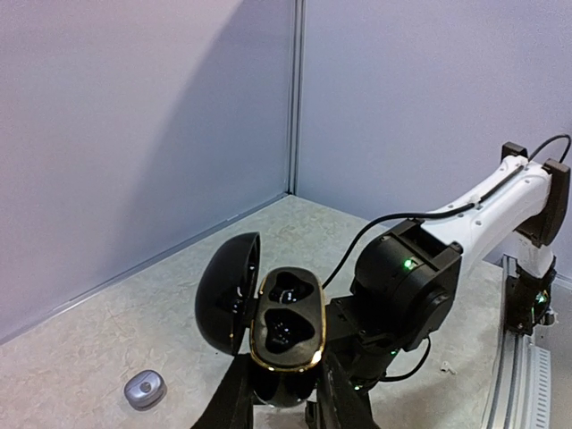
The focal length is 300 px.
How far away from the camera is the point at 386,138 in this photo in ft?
2.696

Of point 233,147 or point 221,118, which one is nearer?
point 221,118

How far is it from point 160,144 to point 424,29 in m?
0.715

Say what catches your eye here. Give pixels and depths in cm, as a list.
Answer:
- black charging case (286, 322): 9.4 cm

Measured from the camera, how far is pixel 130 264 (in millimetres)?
634

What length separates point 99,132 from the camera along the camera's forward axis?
1.620 feet

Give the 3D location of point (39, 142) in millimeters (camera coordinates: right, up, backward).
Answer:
(-423, 117, -402)

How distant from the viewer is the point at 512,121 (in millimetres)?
587

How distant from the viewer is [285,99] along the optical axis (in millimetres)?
927

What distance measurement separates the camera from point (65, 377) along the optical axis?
349 millimetres

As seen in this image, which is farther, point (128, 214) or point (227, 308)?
point (128, 214)

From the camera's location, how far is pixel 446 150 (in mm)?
725

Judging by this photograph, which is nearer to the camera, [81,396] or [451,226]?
[451,226]

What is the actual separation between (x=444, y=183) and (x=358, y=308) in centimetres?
66.1

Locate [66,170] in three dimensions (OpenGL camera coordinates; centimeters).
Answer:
(-39.9, 7.3, -46.0)

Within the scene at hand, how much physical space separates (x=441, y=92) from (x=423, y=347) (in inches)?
24.09

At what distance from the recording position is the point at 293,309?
94 mm

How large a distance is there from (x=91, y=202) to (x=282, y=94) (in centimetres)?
64.3
